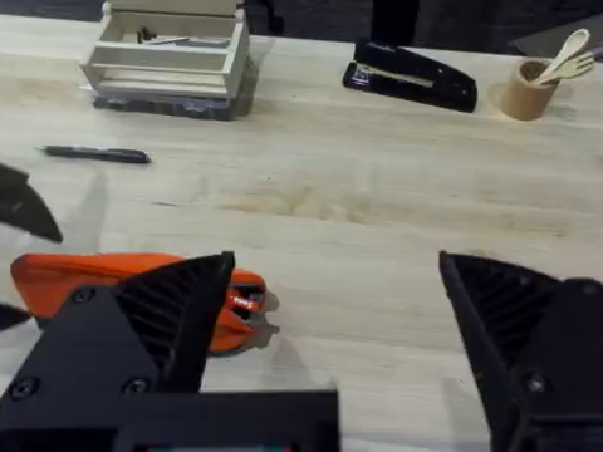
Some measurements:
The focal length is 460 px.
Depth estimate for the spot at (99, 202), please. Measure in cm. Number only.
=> 55.7
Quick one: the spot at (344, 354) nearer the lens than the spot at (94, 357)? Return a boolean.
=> false
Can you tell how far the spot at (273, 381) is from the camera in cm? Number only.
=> 44.3
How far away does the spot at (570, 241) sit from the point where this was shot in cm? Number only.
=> 49.9
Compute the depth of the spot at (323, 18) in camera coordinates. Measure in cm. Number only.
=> 207.2
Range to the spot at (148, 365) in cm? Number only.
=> 11.6
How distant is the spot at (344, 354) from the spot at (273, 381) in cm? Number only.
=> 7.3
